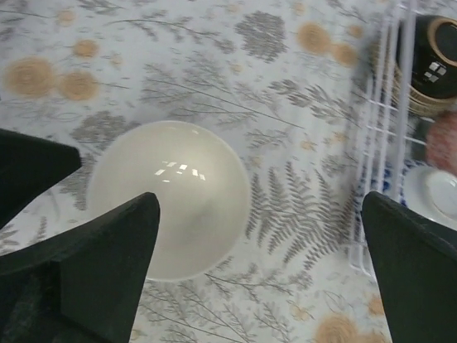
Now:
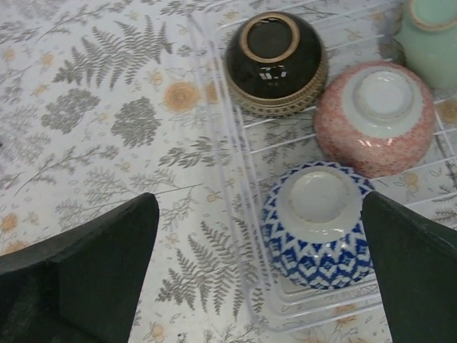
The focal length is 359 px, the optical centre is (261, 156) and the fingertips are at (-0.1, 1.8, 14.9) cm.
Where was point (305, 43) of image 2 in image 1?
out of view
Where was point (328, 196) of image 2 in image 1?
[455, 202]
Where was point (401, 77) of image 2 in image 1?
out of view
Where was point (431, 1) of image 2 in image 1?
out of view
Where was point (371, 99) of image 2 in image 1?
out of view
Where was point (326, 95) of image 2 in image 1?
out of view
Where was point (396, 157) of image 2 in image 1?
out of view
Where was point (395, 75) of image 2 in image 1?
out of view
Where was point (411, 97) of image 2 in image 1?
out of view
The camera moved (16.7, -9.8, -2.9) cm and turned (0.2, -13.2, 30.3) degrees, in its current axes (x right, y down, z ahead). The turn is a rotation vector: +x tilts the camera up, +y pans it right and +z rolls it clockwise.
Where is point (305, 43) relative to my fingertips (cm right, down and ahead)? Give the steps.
In image 1: out of view, so can't triangulate
Estimated depth ≈ 33.4 cm
Right of the camera = (x − centre x) × depth ÷ focal length = (305 − 261) × 33.4 ÷ 359 = 4.1 cm
Down from the camera = (y − centre y) × depth ÷ focal length = (43 − 156) × 33.4 ÷ 359 = -10.5 cm
Offset = (right, down, depth) − fingertips = (4.1, -10.5, 33.4) − (-0.1, 1.8, 14.9) = (4.2, -12.3, 18.5) cm
If I closed now, would that point be between the fingertips? no
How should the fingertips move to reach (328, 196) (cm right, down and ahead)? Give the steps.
In image 1: (455, 202)
Lens distortion: small
Without the rotation = (455, 202) rotated by (-0.2, 13.2, -30.3) degrees = (572, 65)
Parallax in x = 572 − 328 = 244 px
Pixels from centre = 572 − 261 = 311 px
Depth = (focal length × move right − pixels from centre × move ahead) ÷ parallax = (359 × 16.7 − 311 × (-2.9)) ÷ 244 = (5995.3 − (-901.9)) ÷ 244 = 6897.2 ÷ 244 = 28.3 cm
Right of the camera = (x − centre x) × depth ÷ focal length = (328 − 261) × 28.3 ÷ 359 = 5.3 cm
Down from the camera = (y − centre y) × depth ÷ focal length = (196 − 156) × 28.3 ÷ 359 = 3.2 cm
Offset = (right, down, depth) − fingertips = (5.3, 3.2, 28.3) − (-0.1, 1.8, 14.9) = (5.4, 1.4, 13.4) cm
If I closed now, would that point be between the fingertips? no
